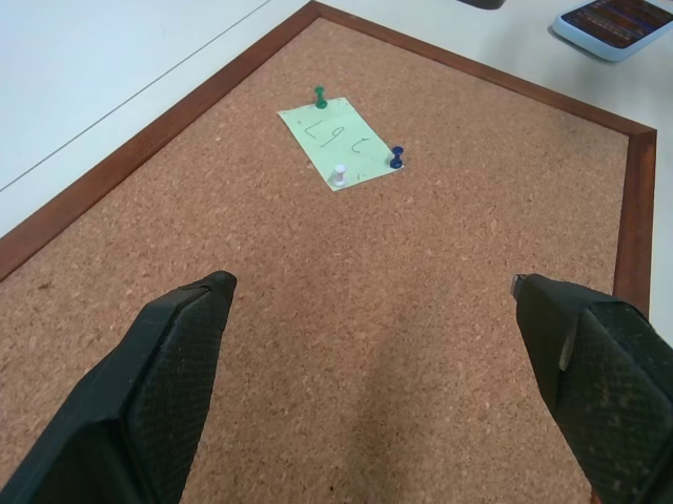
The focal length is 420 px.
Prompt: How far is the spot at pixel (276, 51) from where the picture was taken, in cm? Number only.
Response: 30.6

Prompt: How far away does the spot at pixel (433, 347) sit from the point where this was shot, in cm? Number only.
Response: 18.8

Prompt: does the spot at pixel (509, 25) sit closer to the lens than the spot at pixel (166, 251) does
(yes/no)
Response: No

